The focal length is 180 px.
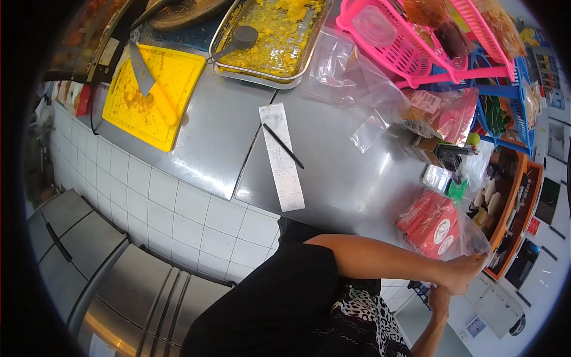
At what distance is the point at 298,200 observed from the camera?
42.8 cm

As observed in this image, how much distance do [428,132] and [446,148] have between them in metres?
0.093

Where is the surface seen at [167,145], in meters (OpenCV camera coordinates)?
(-0.333, -0.077, 0.344)

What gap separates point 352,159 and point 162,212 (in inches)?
65.37

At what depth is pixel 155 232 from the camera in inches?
51.30

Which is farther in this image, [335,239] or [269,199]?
[269,199]

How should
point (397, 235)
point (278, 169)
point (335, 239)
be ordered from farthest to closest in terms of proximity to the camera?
point (397, 235) > point (278, 169) > point (335, 239)

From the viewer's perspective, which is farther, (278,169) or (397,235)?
(397,235)

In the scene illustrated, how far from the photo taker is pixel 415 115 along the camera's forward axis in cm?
35.7

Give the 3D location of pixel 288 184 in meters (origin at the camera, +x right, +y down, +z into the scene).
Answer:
(-0.039, 0.016, 0.422)

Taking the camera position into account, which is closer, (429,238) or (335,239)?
(335,239)

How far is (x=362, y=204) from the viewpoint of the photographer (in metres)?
0.504

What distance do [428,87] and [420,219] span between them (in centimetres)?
39.0

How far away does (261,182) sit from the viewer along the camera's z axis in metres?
0.421

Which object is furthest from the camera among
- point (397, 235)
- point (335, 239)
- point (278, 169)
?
point (397, 235)

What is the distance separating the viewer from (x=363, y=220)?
0.521 m

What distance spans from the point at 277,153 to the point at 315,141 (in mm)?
92

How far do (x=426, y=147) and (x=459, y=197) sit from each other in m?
0.387

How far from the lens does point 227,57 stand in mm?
308

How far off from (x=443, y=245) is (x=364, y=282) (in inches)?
15.28

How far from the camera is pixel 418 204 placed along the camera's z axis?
51.8cm

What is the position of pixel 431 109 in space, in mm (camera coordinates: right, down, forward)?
(287, -155, 322)

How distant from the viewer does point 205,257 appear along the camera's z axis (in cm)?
147.0
